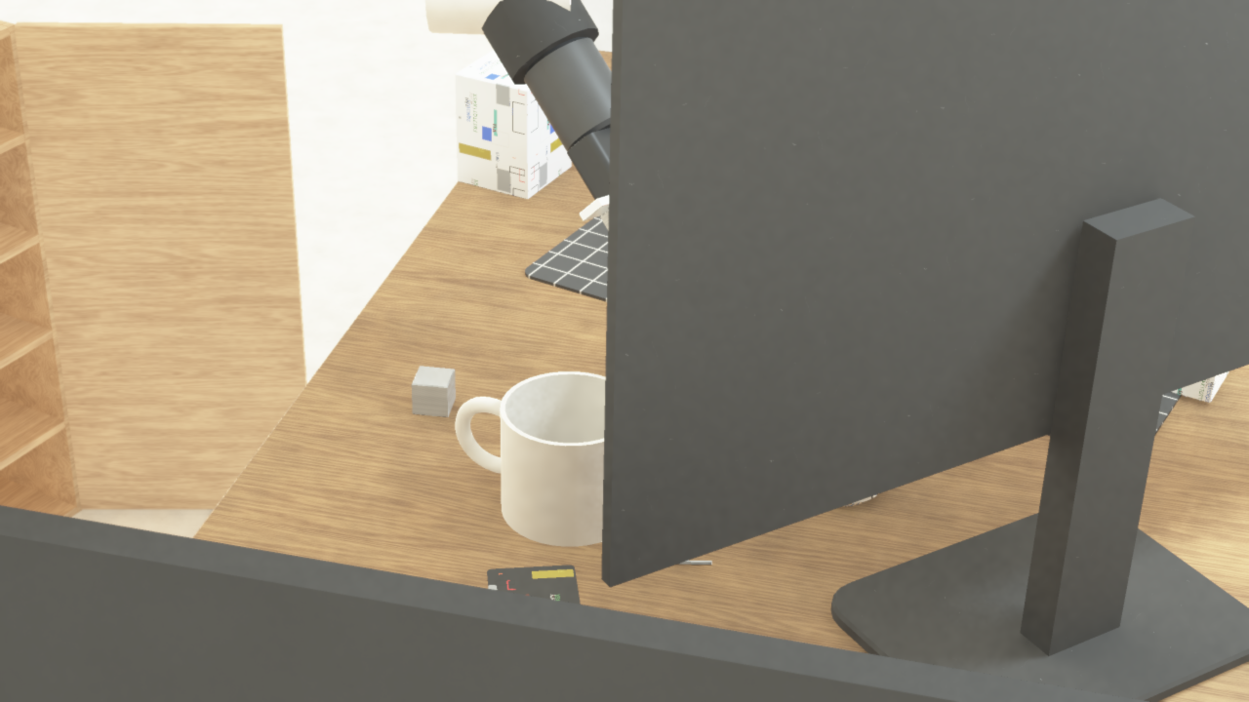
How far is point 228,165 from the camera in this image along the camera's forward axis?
244.2 cm

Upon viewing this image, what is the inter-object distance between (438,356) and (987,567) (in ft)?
1.443

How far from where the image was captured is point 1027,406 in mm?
1093

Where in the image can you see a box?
[503, 133]

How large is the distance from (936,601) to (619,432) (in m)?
0.344

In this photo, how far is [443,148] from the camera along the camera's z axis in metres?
3.699

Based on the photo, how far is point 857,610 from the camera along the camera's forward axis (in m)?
1.197

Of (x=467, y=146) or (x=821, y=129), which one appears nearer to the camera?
(x=821, y=129)

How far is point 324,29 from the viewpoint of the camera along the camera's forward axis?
418.9 centimetres

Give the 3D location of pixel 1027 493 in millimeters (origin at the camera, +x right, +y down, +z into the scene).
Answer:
(265, 94, 1325)

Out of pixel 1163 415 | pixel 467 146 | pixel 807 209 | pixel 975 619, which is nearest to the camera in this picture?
pixel 807 209

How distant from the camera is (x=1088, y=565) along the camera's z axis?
114.4cm

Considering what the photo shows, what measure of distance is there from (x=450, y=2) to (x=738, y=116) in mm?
476

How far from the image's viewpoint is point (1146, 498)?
1.323m

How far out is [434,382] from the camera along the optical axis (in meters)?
1.381

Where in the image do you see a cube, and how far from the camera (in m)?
[433,391], 1.380 m

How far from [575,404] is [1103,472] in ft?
1.170

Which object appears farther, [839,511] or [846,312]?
[839,511]

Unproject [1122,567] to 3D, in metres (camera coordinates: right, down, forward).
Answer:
(0.287, 0.125, 1.163)
